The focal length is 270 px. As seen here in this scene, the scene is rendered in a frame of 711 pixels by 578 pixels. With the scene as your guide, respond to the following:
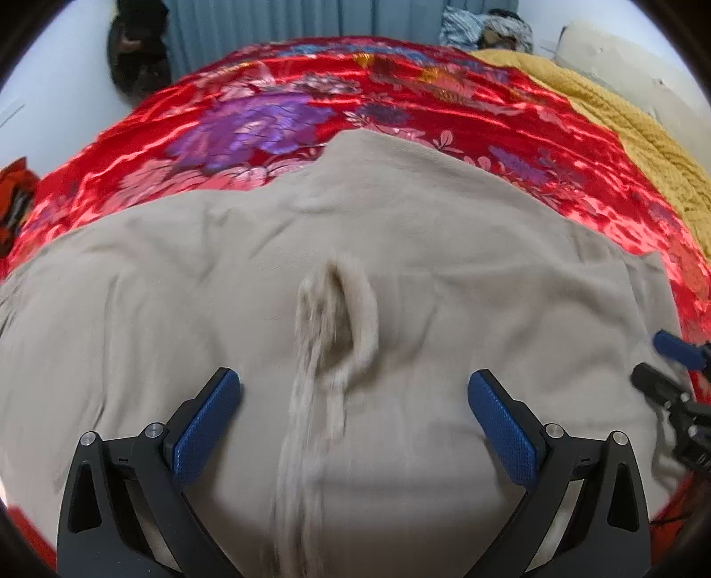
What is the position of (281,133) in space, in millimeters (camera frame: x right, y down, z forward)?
(-71, -160, 231)

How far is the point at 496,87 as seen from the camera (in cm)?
41.2

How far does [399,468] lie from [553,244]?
0.517 ft

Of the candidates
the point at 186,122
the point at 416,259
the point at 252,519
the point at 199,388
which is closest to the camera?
the point at 252,519

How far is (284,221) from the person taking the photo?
0.459 ft

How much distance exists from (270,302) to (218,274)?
0.118 ft

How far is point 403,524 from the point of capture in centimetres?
7.3

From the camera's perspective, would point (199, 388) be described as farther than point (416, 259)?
No

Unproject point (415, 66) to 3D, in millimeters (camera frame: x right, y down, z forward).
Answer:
(112, -409, 357)

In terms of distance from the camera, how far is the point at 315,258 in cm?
12.8

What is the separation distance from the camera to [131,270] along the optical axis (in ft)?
0.399

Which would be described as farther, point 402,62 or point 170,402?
point 402,62

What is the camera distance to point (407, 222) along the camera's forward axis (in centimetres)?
13.7

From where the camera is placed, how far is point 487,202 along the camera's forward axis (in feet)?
0.490

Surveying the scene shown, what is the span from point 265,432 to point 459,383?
8.0 centimetres

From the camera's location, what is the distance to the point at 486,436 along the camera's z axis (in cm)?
8.9

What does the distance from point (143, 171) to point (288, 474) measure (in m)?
0.317

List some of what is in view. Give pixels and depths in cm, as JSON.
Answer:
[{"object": "red floral bedspread", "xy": [310, 111], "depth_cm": 25.2}]
